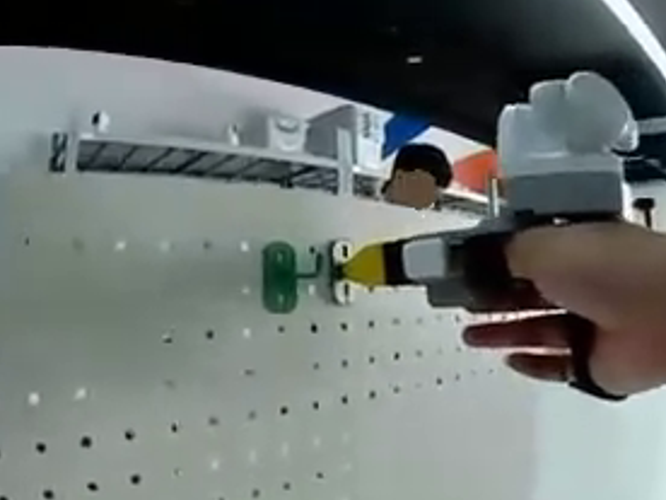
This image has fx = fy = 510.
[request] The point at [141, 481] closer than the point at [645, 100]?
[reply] Yes.
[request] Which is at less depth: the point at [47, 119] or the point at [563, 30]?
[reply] The point at [47, 119].
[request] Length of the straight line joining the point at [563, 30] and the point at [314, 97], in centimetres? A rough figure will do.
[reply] 186 cm.
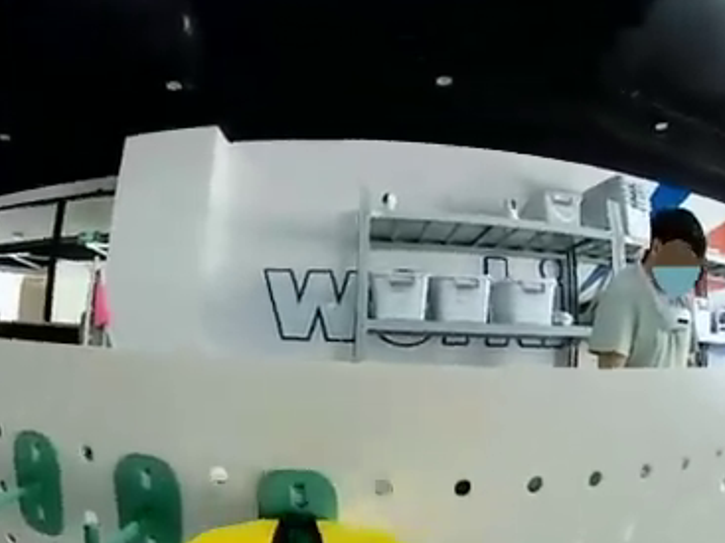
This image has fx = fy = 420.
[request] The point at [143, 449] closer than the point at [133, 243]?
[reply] Yes.
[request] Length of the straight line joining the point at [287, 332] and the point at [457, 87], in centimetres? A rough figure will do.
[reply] 190 cm.
